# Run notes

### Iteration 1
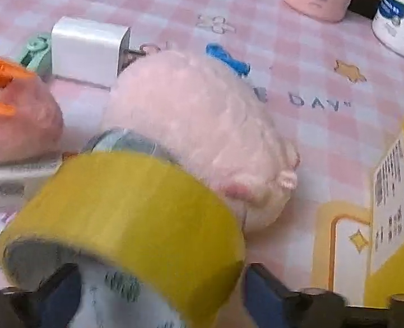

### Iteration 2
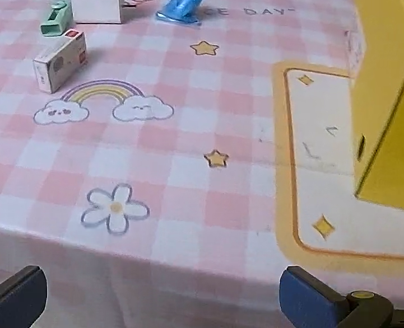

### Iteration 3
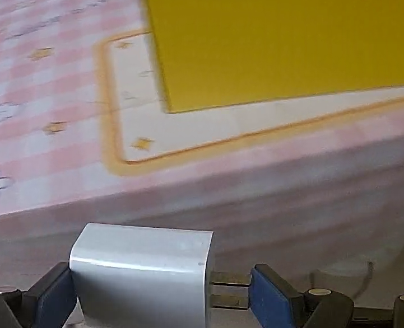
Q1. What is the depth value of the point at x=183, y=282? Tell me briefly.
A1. Roughly 0.123 meters from the viewpoint.

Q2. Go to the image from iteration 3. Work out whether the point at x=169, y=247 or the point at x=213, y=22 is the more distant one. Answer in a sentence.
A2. The point at x=213, y=22 is more distant.

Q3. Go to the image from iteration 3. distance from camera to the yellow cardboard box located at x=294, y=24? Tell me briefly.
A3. Roughly 0.288 meters.

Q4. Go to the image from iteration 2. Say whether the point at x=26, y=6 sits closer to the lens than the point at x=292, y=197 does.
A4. no

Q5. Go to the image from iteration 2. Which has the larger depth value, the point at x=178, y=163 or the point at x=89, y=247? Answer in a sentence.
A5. The point at x=178, y=163 is more distant.

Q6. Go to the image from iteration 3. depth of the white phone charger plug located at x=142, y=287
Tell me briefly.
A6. Depth: 0.126 meters.

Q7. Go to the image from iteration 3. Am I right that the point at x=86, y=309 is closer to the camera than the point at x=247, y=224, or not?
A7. yes

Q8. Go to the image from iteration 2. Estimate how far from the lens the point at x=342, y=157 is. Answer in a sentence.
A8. It's about 0.299 meters away.

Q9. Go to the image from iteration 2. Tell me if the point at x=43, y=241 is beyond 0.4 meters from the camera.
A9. no

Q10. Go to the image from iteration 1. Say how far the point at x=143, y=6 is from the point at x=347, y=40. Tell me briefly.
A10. Estimated: 0.238 meters.

